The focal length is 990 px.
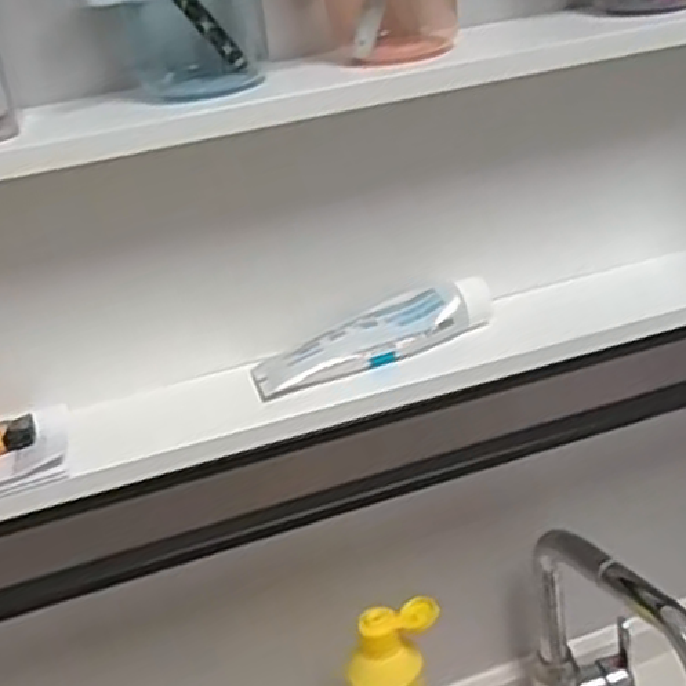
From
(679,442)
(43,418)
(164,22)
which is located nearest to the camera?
(164,22)

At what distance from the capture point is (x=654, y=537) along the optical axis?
97.9 centimetres

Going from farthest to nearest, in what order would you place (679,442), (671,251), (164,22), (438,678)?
(679,442)
(438,678)
(671,251)
(164,22)

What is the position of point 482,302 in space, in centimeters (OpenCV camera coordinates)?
(9.6, -2.7, 67.2)

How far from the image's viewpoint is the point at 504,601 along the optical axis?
88.4 centimetres

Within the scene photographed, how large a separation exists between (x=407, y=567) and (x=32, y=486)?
403 millimetres

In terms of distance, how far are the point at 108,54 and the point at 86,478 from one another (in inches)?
9.83

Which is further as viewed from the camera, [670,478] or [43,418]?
[670,478]

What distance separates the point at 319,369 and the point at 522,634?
375mm

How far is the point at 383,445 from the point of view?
31.66 inches

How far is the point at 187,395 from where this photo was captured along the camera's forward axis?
0.661 metres

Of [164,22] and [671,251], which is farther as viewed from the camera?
[671,251]

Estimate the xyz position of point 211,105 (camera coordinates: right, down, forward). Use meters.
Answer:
(-0.076, -0.138, 0.573)

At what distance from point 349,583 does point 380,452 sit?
0.569 feet

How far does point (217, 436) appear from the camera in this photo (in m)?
0.627

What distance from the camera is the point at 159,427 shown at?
63.5cm

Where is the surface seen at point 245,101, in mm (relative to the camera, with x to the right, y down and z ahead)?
(-58, -142, 577)

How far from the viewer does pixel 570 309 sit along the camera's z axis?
0.762 m

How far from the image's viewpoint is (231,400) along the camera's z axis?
25.61 inches

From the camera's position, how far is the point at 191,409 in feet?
2.129

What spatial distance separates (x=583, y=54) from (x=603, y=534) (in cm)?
55.8

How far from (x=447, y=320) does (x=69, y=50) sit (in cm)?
28.9

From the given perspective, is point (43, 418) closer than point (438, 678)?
Yes
